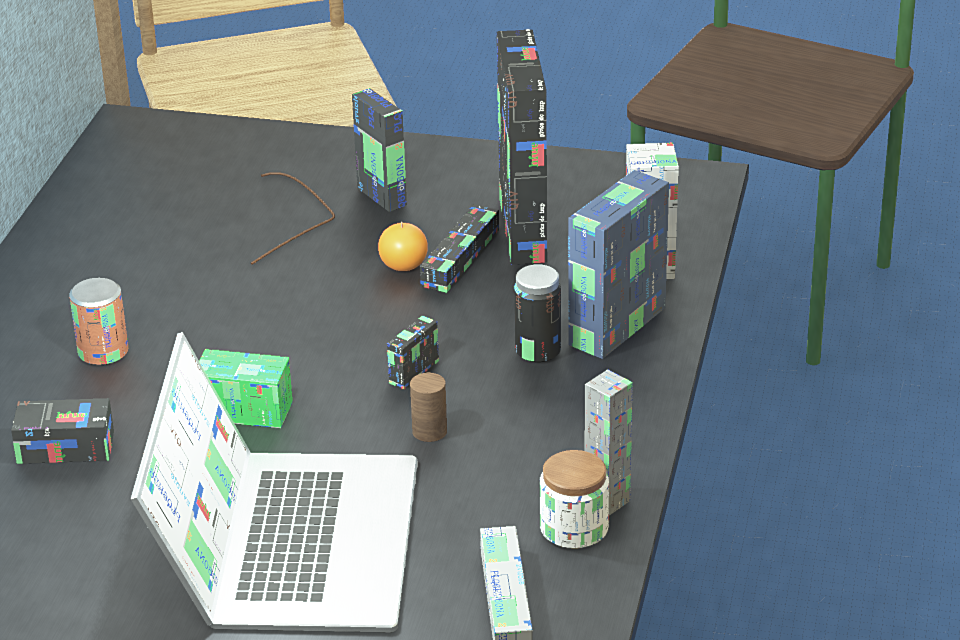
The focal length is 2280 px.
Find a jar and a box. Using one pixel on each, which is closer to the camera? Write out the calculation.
Jar: pixel (574, 499), depth ≈ 291.9 cm
Box: pixel (459, 248), depth ≈ 350.3 cm
Depths: 291.9 < 350.3
Closer: jar
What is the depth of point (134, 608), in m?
2.890
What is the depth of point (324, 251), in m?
3.575
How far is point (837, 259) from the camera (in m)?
4.676
